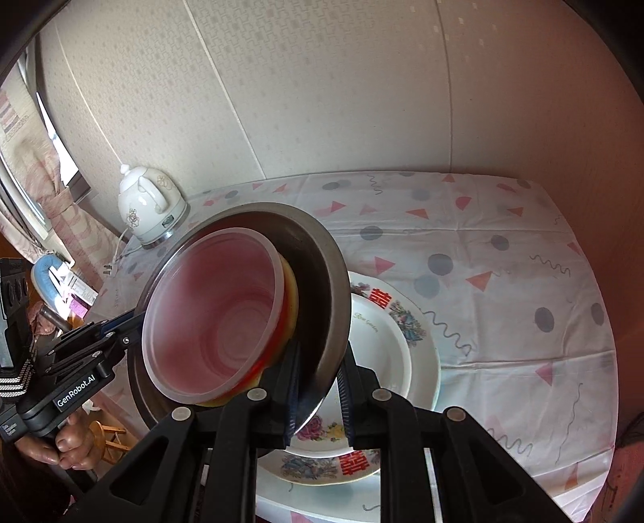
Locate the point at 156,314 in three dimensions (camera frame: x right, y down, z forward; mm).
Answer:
(-118, 24, 154)

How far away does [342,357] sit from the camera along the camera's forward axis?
0.10 metres

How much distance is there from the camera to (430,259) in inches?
10.80

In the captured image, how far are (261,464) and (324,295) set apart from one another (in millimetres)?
153

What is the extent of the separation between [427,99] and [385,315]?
1.240 ft

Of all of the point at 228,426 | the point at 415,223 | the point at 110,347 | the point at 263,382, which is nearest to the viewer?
the point at 228,426

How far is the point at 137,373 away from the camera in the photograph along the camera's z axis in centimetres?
14.1

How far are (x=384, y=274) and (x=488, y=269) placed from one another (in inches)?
5.17

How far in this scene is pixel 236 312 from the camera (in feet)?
0.60

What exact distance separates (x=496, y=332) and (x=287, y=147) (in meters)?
0.47

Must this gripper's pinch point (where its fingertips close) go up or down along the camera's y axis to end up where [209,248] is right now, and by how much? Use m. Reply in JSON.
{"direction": "up", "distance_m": 0.060}

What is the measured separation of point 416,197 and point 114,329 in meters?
0.41

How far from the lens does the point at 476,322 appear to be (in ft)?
0.71

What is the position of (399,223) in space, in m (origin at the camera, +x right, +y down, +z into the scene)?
(0.114, -0.081, 0.323)

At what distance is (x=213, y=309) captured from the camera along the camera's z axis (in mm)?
180

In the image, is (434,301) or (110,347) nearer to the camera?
(110,347)

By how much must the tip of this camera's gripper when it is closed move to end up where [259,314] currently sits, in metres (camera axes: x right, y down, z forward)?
(-0.043, -0.013, 0.045)

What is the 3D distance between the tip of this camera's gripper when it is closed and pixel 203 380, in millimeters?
87

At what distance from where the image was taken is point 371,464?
0.466ft

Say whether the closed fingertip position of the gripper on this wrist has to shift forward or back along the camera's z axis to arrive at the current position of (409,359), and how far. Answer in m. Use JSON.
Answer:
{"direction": "forward", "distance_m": 0.054}

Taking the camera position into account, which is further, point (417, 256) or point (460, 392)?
point (417, 256)

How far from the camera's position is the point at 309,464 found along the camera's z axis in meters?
0.16

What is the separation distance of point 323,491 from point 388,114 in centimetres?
52.8

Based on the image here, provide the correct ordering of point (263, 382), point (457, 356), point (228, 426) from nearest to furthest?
point (228, 426)
point (263, 382)
point (457, 356)

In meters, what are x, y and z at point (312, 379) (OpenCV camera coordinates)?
(-0.002, 0.043, 0.103)

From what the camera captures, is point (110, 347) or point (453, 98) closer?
point (110, 347)

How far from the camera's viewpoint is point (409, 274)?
0.888ft
